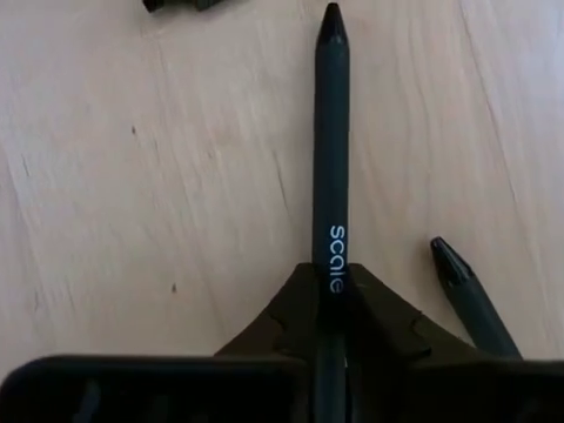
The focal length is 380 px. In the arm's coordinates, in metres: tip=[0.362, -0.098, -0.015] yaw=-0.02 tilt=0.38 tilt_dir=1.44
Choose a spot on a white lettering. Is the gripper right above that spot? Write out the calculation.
White lettering: pixel (336, 250)
Where the gripper would land: (327, 281)
Gap right in the picture ≈ 0.001 m
Gap up in the picture ≈ 0.010 m
Picture right, in the arm's axes = (cos(yaw), sin(yaw)) = (cos(-0.02), sin(-0.02)) = (1.000, -0.020)
Picture up, in the arm's axes = (-sin(yaw), cos(yaw)) = (0.020, 1.000)
Move = gap right × picture right + gap up × picture up = 0.001 × (1.000, -0.020) + 0.010 × (0.020, 1.000) = (0.001, 0.010) m
Target = tip + move = (0.362, -0.098) + (0.001, 0.010) = (0.363, -0.088) m
Length of the move = √(0.001² + 0.010²) = 0.010 m
Lined up (within 0.02 m)? 0.010 < 0.02, so yes
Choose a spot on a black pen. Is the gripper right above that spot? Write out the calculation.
Black pen: pixel (331, 140)
Where the gripper would land: (327, 281)
Gap right in the picture ≈ -0.001 m
Gap up in the picture ≈ 0.038 m
Picture right, in the arm's axes = (cos(yaw), sin(yaw)) = (cos(-0.02), sin(-0.02)) = (1.000, -0.020)
Picture up, in the arm's axes = (-sin(yaw), cos(yaw)) = (0.020, 1.000)
Move = gap right × picture right + gap up × picture up = -0.001 × (1.000, -0.020) + 0.038 × (0.020, 1.000) = (0.000, 0.038) m
Target = tip + move = (0.362, -0.098) + (0.000, 0.038) = (0.362, -0.060) m
Length of the move = √(0.000² + 0.038²) = 0.038 m
Lined up (within 0.02 m)? 0.038 ≥ 0.02, so no
